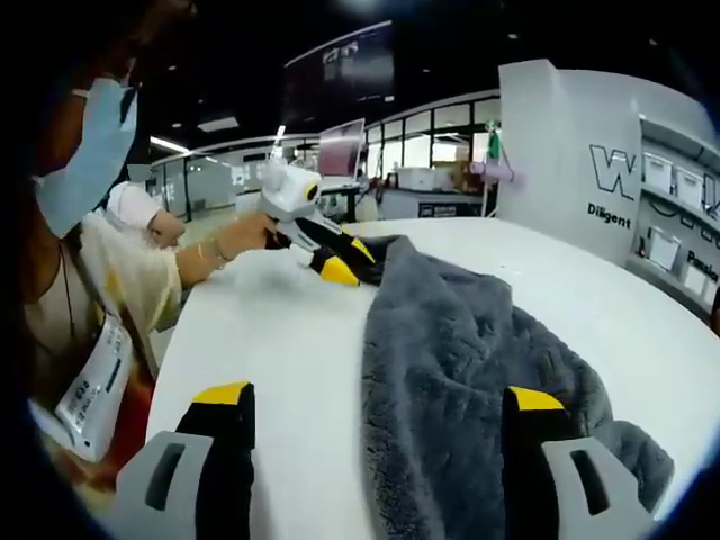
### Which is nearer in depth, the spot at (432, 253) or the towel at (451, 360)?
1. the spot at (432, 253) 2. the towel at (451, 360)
2

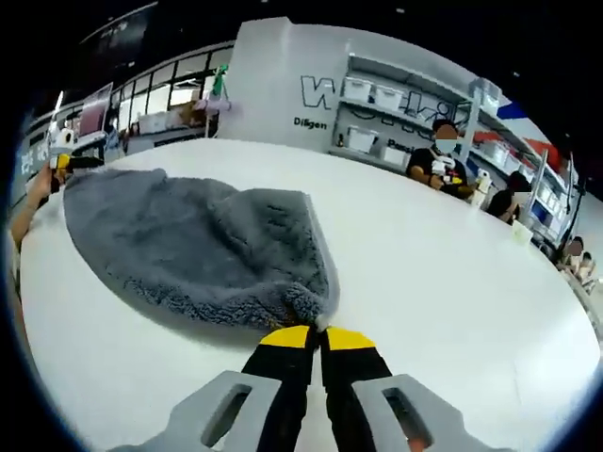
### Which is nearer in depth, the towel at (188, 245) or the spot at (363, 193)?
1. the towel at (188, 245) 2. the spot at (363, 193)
1

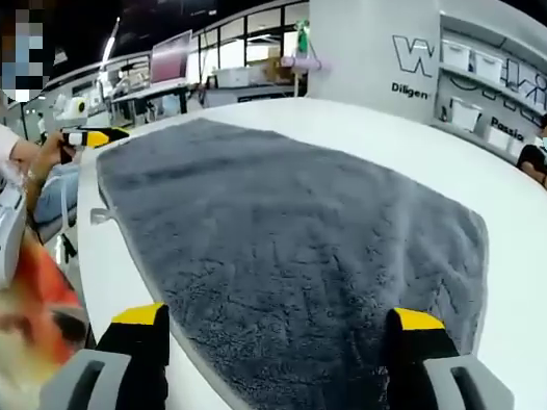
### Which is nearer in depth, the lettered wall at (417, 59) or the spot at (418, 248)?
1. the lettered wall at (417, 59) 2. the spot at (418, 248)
2

